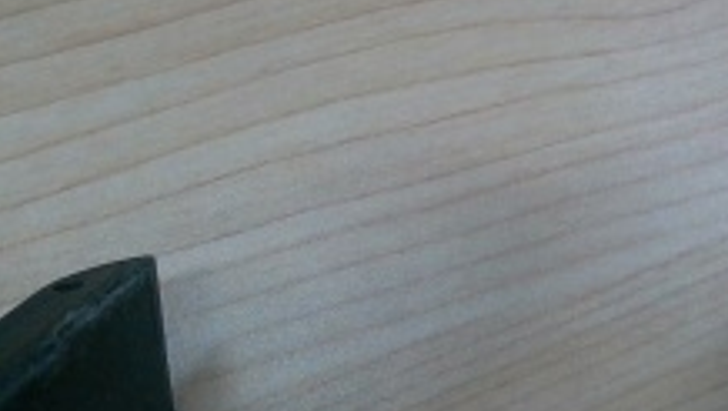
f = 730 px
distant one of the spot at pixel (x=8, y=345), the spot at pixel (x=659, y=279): spot at pixel (x=659, y=279)
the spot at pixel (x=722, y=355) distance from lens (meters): 0.10
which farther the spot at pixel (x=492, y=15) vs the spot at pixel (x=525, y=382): spot at pixel (x=492, y=15)
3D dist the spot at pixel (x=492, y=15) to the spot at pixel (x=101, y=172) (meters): 0.07
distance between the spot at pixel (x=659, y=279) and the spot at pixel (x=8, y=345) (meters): 0.08
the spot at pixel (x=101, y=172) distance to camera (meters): 0.12
